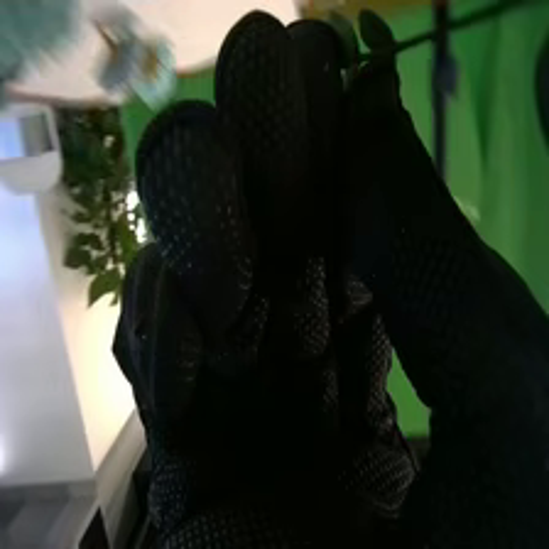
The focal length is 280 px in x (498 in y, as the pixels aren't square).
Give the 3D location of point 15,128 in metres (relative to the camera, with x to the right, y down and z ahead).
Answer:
(-1.977, -0.613, 2.080)

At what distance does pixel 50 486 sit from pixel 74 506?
0.858 ft

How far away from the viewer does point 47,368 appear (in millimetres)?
2610

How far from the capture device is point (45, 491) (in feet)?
9.208

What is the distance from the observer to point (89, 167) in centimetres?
272.9

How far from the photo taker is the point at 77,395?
2.690m

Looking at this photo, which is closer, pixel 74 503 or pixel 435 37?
pixel 435 37

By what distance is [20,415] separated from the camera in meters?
2.673

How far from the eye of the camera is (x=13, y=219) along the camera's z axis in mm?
2378

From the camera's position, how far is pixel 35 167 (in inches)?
83.67

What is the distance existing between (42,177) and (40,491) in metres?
1.886

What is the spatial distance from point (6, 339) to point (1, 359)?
132 millimetres

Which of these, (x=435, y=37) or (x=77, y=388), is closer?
(x=435, y=37)

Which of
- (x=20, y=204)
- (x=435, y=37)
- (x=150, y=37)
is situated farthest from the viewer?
(x=20, y=204)

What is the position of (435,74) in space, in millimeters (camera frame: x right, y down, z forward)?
(216, -152, 375)

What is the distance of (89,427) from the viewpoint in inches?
111.72

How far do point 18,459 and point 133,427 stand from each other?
1085 mm

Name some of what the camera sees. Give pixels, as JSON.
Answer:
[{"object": "thin dark green stem", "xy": [454, 28]}]
